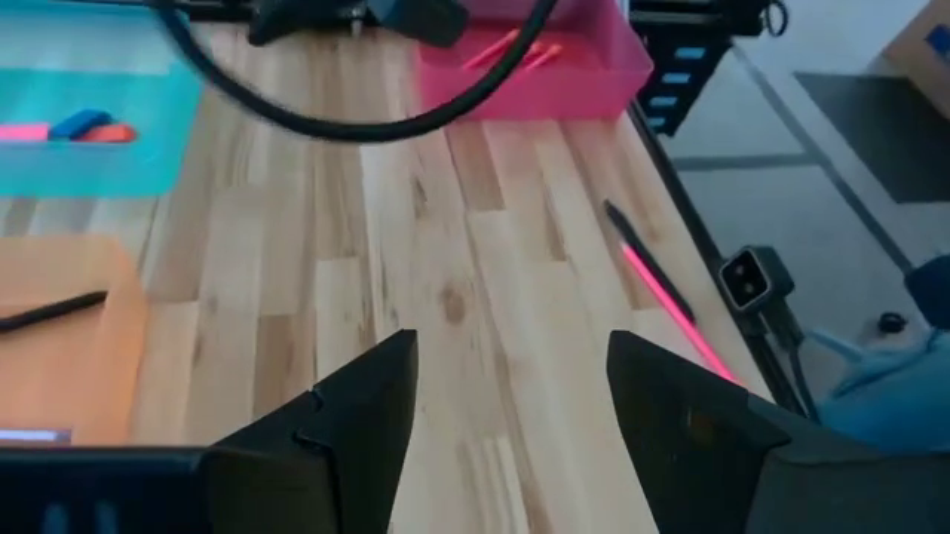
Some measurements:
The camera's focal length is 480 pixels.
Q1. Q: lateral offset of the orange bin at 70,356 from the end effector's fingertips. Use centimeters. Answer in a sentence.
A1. The left/right displacement of the orange bin at 70,356 relative to the tool tip is 29.7 centimetres left.

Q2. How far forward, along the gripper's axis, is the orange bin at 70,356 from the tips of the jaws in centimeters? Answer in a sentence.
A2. The approach-axis offset between the TCP and the orange bin at 70,356 is 19.6 centimetres.

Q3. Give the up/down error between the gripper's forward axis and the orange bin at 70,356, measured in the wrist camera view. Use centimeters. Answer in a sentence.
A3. In the end effector frame, the vertical misalignment between the approach axis and the orange bin at 70,356 is 11.5 centimetres down.

